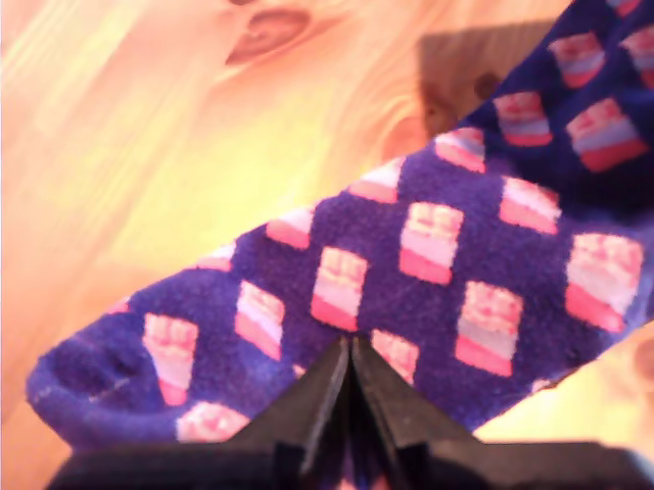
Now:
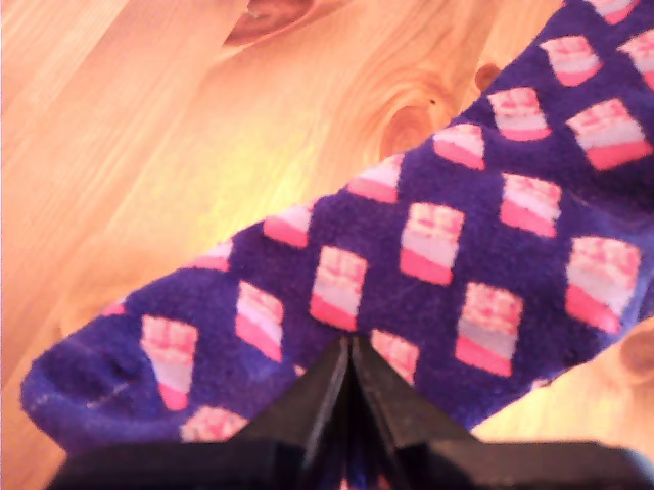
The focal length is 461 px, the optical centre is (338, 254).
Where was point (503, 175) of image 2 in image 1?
[503, 177]
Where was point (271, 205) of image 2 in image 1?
[274, 220]
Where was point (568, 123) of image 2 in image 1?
[567, 127]
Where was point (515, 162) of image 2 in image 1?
[515, 166]
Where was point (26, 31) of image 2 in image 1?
[32, 59]
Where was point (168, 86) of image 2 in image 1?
[171, 107]
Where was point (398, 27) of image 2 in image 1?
[395, 40]
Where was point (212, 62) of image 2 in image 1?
[213, 83]
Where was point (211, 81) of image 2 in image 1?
[212, 101]
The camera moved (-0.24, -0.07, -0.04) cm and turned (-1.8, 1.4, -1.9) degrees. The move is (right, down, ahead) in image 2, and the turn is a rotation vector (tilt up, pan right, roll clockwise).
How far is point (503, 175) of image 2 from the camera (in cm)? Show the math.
Match in image 1: (503, 177)
Lens distortion: small
With the camera's turn undone = (503, 177) rotated by (1.8, -1.4, 1.9) degrees = (494, 168)
Shift in x = 494 − 503 = -9 px, too small to triangulate
Estimated depth ≈ 13.2 cm
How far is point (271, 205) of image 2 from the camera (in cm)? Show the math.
Match in image 1: (274, 220)
Lens distortion: small
With the camera's turn undone = (274, 220) rotated by (1.8, -1.4, 1.9) degrees = (264, 203)
Shift in x = 264 − 271 = -7 px, too small to triangulate
Estimated depth ≈ 15.5 cm
